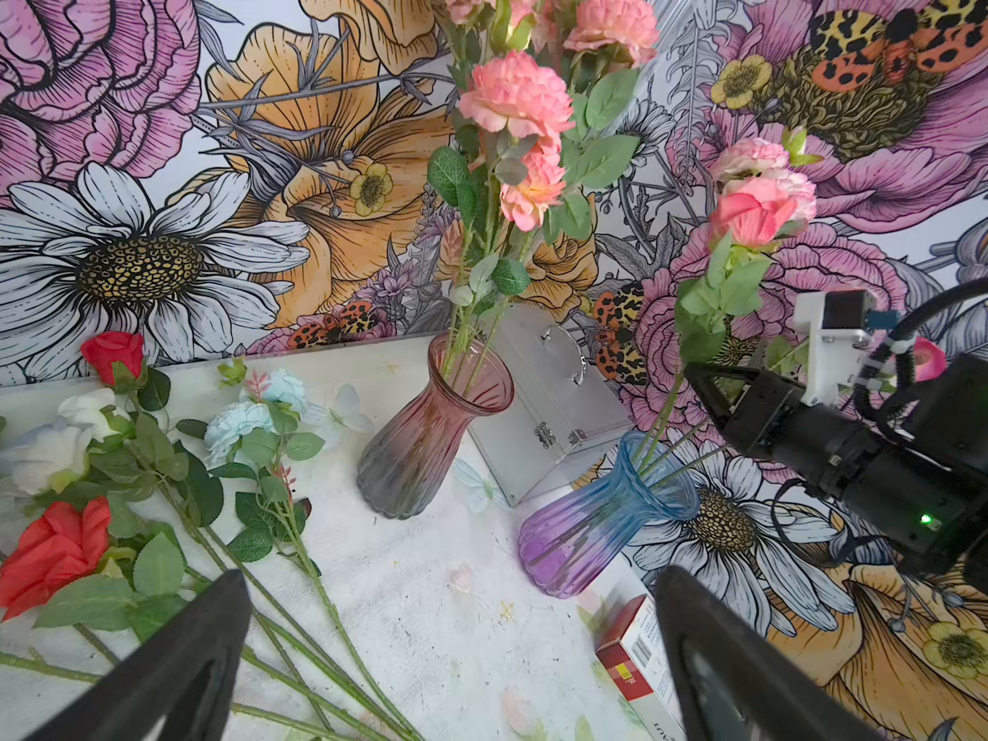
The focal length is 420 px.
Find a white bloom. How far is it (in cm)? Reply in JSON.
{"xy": [82, 407], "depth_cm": 38.4}
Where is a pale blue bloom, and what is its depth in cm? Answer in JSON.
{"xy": [242, 418], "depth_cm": 43.6}
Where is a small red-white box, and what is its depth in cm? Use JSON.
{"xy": [633, 657], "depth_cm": 49.8}
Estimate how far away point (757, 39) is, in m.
0.531
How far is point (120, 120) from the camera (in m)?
0.326
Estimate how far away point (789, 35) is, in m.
0.511
